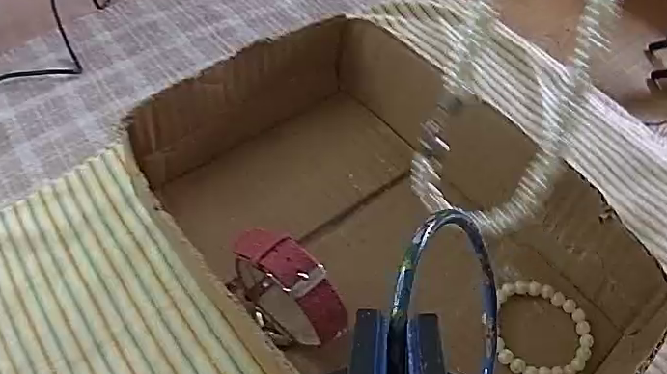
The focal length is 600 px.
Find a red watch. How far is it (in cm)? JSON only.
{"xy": [292, 292], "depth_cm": 24.1}
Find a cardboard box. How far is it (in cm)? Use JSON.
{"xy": [236, 120], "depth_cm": 34.4}
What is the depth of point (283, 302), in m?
0.252
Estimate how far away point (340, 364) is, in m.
0.277
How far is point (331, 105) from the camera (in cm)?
38.6
